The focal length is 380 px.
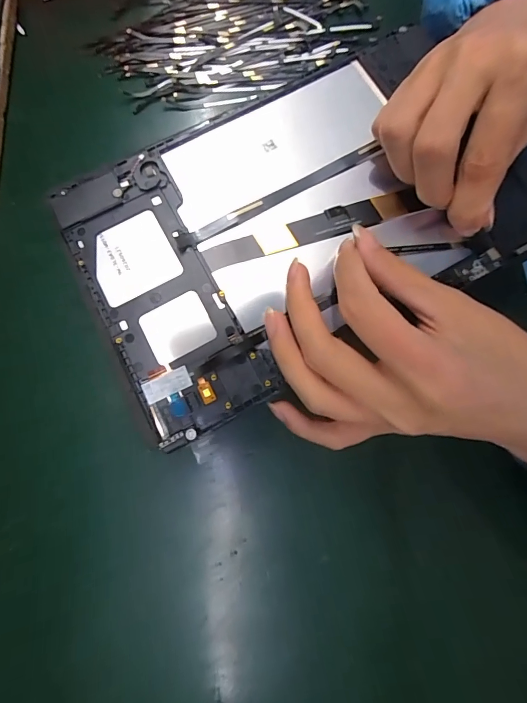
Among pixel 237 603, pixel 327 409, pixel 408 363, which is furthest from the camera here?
pixel 237 603

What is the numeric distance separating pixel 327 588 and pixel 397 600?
0.264ft

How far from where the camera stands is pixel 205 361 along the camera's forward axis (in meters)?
0.186

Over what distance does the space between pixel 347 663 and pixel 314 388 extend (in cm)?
44.5

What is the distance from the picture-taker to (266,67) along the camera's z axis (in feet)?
0.845

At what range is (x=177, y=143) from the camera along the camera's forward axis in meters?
0.195

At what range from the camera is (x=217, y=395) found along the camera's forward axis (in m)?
0.185

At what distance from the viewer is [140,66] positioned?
25.0cm

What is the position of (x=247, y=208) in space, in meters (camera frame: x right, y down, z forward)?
(-0.010, -0.079, 0.194)

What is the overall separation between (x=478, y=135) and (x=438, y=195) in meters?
0.028

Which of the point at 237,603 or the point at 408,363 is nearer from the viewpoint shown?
the point at 408,363

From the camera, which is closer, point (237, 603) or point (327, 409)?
point (327, 409)

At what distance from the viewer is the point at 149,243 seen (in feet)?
0.626

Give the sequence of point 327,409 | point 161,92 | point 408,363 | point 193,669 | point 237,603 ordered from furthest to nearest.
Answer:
1. point 237,603
2. point 193,669
3. point 161,92
4. point 327,409
5. point 408,363

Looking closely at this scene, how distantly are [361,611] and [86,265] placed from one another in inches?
20.65

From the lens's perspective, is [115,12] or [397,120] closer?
[397,120]

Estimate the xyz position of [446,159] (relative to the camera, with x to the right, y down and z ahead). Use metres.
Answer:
(0.077, -0.086, 0.162)

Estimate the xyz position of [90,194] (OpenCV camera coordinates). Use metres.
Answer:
(-0.095, -0.087, 0.186)

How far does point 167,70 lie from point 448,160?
219 mm

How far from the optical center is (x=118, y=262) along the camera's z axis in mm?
188

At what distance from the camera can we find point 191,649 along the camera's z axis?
0.497m

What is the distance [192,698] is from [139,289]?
18.37 inches

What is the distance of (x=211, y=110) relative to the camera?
10.10 inches
